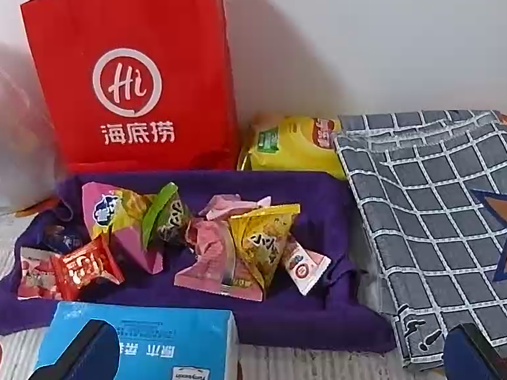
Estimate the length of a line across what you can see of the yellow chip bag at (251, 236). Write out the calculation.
Actual size ≈ 5.5 cm
Opposite edges: (230, 228), (284, 249)
Size in the image = √((284 - 230)² + (249 - 228)²) = 58 px
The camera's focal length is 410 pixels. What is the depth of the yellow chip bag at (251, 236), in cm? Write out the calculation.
Depth = focal length · actual size / size in the image = 410 · 5.5 / 58 = 38.9 cm
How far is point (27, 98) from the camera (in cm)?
46.8
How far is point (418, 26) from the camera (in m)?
0.504
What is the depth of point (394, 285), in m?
0.337
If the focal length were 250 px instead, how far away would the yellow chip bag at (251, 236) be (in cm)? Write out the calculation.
Depth = focal length · actual size / size in the image = 250 · 5.5 / 58 = 23.7 cm
